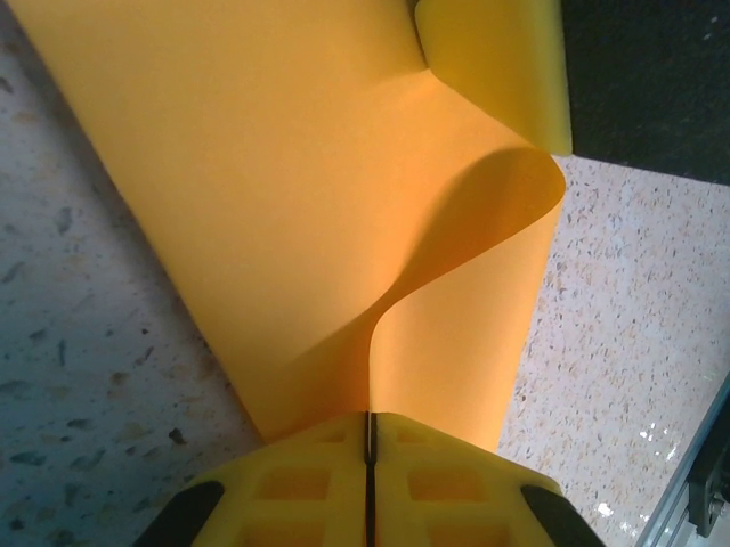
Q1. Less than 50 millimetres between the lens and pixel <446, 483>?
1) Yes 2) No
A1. 2

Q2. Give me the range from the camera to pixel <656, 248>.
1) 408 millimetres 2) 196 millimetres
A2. 2

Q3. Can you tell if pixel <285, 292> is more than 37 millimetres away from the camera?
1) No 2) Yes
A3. 2

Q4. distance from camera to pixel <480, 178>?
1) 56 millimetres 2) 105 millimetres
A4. 2

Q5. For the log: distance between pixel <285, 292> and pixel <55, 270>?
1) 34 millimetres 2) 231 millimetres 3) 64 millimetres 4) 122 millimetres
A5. 1

